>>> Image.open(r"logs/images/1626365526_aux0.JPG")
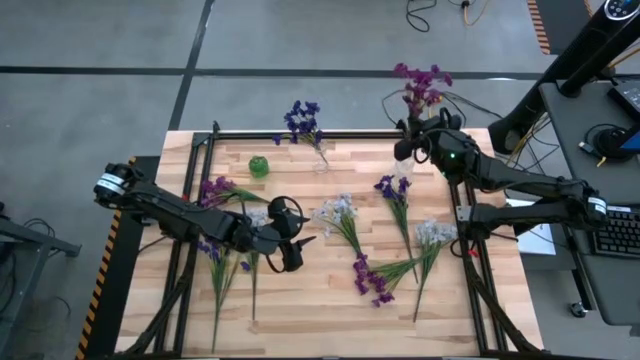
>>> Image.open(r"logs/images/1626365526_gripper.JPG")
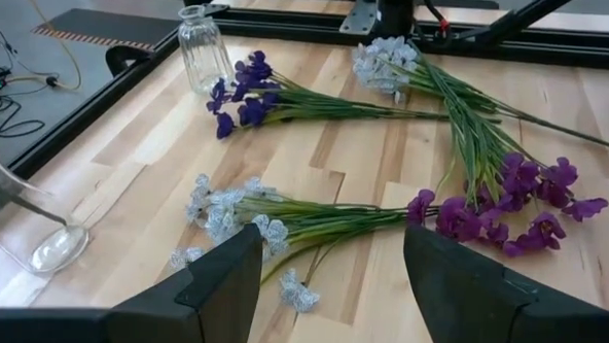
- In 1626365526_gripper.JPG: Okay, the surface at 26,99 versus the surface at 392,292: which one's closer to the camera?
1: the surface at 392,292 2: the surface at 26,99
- 1: the surface at 392,292
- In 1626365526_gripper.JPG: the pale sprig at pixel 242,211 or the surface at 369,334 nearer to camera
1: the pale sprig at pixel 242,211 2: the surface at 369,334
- 2: the surface at 369,334
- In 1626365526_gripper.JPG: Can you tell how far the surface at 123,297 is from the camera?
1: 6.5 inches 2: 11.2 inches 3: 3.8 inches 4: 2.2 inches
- 2: 11.2 inches
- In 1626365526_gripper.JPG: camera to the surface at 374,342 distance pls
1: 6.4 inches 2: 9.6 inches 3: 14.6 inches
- 2: 9.6 inches
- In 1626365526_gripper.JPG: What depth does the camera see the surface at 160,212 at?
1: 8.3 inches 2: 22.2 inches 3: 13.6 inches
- 3: 13.6 inches
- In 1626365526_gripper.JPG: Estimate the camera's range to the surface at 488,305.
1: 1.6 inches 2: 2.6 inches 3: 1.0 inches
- 2: 2.6 inches
